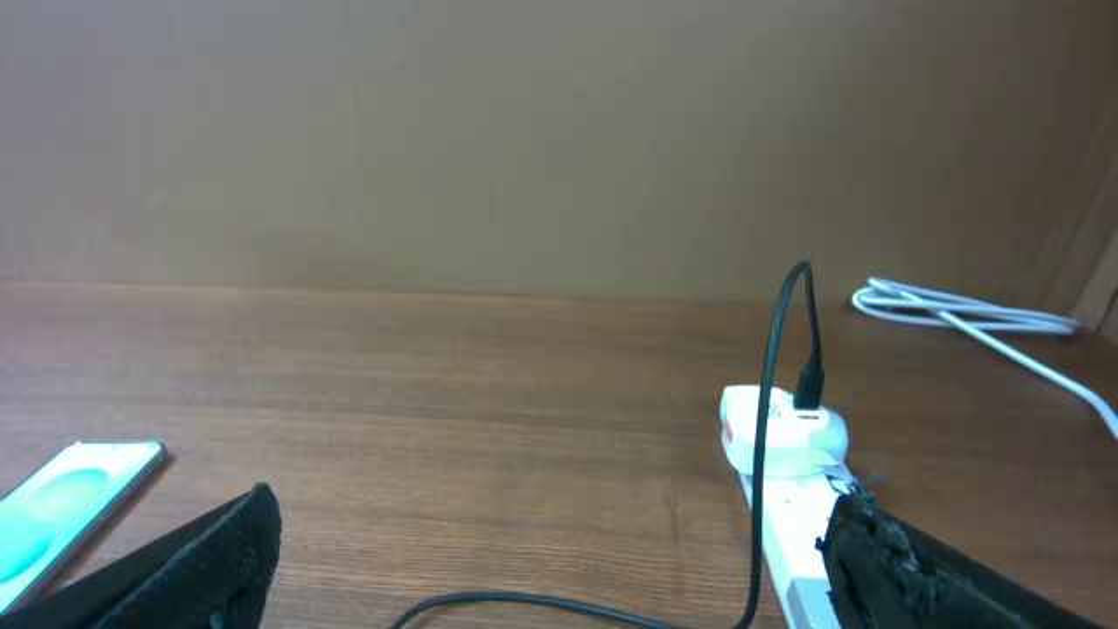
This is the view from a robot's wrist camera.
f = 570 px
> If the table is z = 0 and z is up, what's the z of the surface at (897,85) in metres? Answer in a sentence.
It's 0.232 m up.
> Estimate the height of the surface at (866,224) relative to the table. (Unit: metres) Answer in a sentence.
Its height is 0.094 m.
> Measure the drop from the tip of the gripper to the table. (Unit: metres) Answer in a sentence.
The tips are 0.187 m up.
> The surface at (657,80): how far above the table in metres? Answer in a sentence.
Its height is 0.229 m.
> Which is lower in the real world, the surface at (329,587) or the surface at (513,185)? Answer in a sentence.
The surface at (329,587) is lower.
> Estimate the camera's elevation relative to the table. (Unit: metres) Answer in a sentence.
The camera is at 0.260 m.
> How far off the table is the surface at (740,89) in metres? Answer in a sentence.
It's 0.224 m up.
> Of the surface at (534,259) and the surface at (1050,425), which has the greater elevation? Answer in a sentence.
The surface at (534,259) is higher.
